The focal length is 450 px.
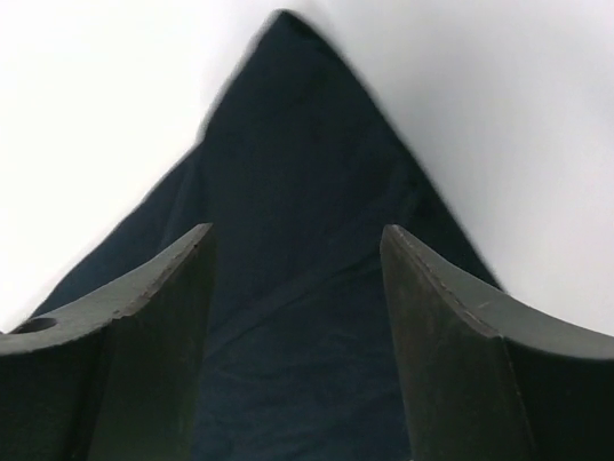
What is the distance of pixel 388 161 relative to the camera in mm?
259

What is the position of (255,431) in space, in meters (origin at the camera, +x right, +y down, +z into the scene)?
(-0.036, 0.139, 0.302)

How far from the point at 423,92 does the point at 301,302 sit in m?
0.144

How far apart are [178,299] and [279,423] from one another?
229mm

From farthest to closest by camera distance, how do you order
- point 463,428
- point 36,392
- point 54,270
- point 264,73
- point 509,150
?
1. point 54,270
2. point 264,73
3. point 509,150
4. point 463,428
5. point 36,392

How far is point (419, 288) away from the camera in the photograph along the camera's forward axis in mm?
103

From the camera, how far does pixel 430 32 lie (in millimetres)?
251

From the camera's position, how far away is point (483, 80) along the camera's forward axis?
23.8 centimetres

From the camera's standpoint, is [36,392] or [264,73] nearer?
[36,392]

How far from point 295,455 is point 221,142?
0.214 metres

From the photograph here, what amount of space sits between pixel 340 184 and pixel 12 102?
0.371 m

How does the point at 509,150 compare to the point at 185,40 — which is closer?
the point at 509,150

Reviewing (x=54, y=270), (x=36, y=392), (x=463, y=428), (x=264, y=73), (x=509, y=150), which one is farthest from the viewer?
(x=54, y=270)

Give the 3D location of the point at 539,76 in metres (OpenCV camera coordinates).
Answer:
(0.115, -0.076, 0.226)

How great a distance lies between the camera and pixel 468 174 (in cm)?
24.2

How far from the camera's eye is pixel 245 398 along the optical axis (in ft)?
0.997

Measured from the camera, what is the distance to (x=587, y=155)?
217 millimetres

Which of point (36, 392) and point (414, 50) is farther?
point (414, 50)

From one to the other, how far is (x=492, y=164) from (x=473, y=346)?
18.6 cm

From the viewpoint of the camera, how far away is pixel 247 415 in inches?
11.96

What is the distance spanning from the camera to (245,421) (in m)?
0.305

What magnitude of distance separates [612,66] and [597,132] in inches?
1.19

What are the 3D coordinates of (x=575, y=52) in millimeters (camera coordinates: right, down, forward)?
(129, -85, 219)
